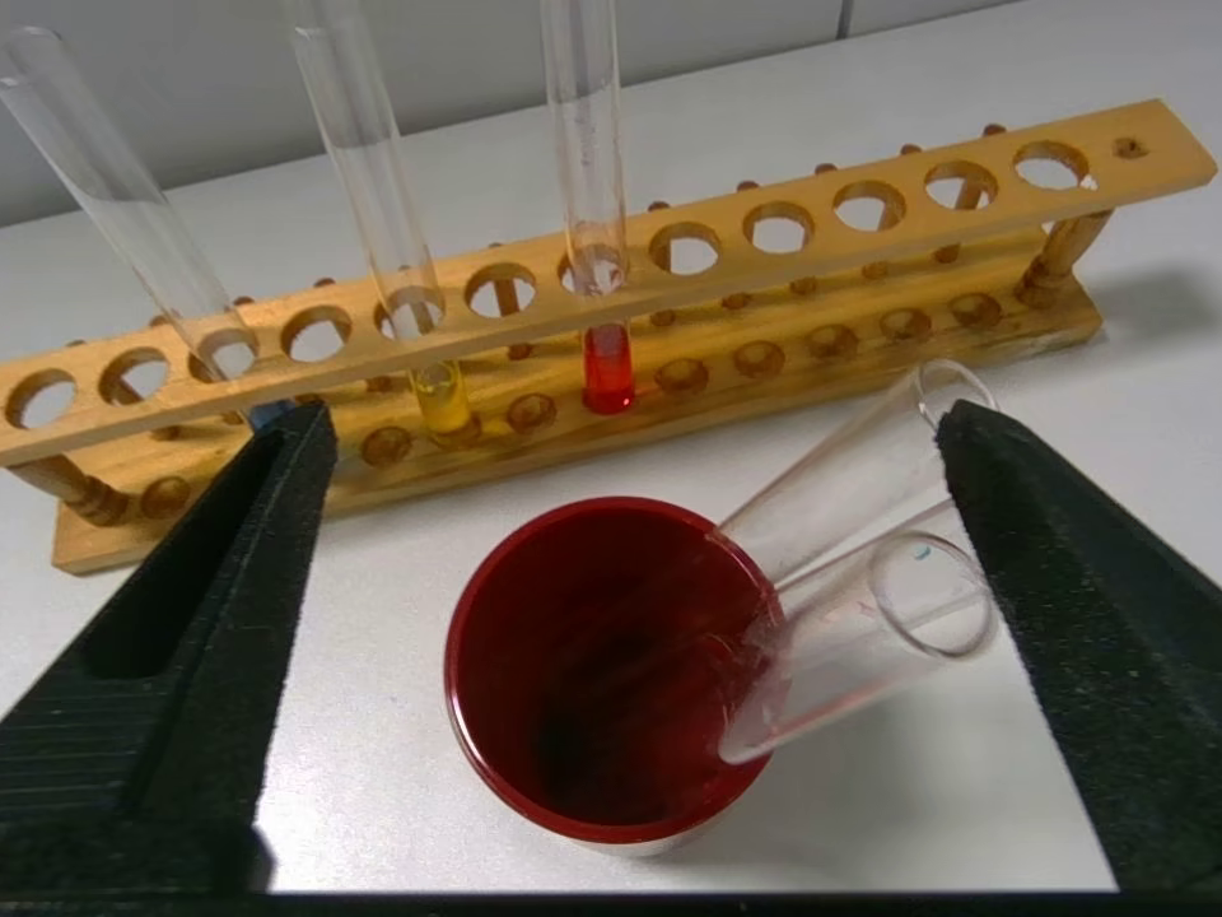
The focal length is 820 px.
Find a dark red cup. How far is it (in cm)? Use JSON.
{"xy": [611, 600], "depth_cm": 24.6}
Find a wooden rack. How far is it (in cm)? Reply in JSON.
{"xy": [933, 278], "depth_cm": 33.4}
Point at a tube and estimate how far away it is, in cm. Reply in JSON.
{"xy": [334, 49], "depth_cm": 17.3}
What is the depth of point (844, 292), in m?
0.335
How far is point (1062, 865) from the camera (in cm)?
24.3
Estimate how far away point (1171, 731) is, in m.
0.075
